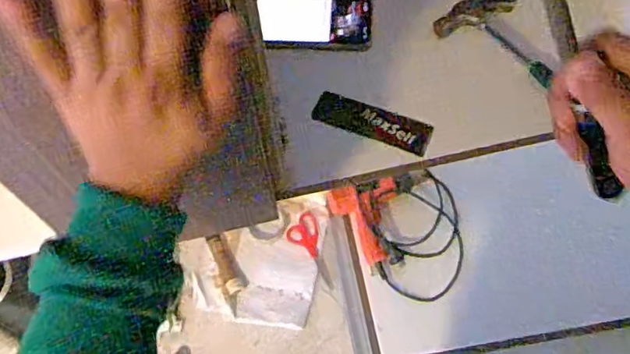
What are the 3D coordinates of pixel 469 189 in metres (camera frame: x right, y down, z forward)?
(0.327, 0.027, 1.179)

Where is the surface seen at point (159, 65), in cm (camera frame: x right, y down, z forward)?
(-8.7, -6.2, 31.1)

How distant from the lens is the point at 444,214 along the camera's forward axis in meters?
1.177

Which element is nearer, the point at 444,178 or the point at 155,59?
the point at 155,59

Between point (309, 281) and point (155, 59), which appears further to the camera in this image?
point (309, 281)

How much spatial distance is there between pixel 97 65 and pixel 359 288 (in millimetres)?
887

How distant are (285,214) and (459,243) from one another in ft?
1.242

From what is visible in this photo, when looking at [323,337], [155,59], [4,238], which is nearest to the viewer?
[155,59]

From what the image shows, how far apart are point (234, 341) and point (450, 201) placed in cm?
53.2

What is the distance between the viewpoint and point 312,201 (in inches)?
49.02

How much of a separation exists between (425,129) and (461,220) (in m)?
0.610

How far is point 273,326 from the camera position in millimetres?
1128

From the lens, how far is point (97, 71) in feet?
0.999

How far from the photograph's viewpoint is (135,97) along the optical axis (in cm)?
31.8

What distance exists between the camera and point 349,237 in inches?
46.07

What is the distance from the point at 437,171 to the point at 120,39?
3.189 ft

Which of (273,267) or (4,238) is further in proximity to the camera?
(273,267)

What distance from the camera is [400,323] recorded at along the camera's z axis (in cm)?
108.0

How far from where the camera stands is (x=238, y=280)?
3.842 ft

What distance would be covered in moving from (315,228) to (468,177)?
345mm

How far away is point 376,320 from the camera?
108.3 cm

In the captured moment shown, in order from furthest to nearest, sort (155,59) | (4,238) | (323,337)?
(323,337) > (4,238) > (155,59)

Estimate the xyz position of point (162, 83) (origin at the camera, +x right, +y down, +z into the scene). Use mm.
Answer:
(-87, -53, 318)
